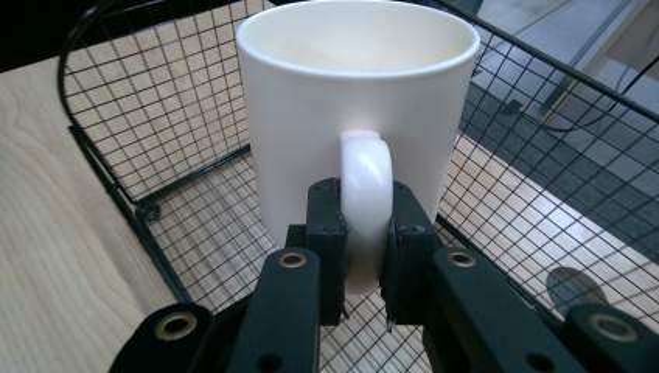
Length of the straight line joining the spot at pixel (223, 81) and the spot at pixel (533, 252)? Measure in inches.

Somewhere around 14.1 in.

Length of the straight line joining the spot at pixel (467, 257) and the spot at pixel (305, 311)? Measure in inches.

Somewhere around 1.5 in.

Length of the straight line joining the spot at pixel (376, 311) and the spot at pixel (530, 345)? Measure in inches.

Somewhere around 8.3 in.

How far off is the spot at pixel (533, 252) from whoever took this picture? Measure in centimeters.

That's 27.3 cm.

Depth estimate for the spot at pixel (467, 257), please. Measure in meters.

About 0.072 m.

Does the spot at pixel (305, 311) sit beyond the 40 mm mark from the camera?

yes

